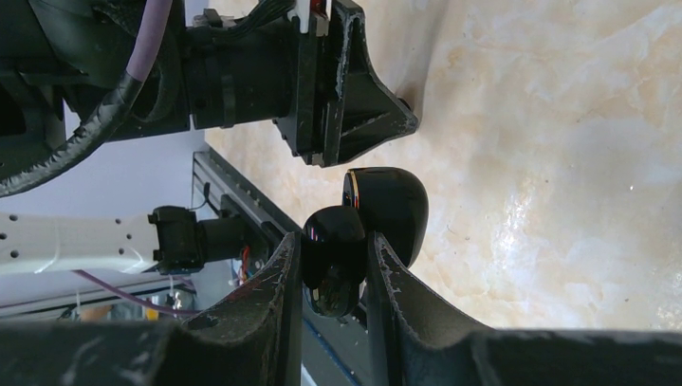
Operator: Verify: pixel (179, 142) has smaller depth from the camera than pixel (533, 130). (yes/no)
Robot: No
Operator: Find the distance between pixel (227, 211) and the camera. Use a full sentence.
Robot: Pixel (227, 211) has a depth from the camera of 665 millimeters.
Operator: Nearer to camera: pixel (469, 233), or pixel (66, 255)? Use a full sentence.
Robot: Of pixel (469, 233) and pixel (66, 255), the shallower in depth is pixel (469, 233).
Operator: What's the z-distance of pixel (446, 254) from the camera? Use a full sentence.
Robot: Along the camera's viewing axis, pixel (446, 254) is 294 millimeters out.
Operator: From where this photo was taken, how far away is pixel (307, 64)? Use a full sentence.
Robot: The distance between the lens and pixel (307, 64) is 218 millimeters.
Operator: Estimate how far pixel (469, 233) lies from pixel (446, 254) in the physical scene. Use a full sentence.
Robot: The 3D distance between pixel (446, 254) and pixel (469, 233) comes to 27 millimeters.
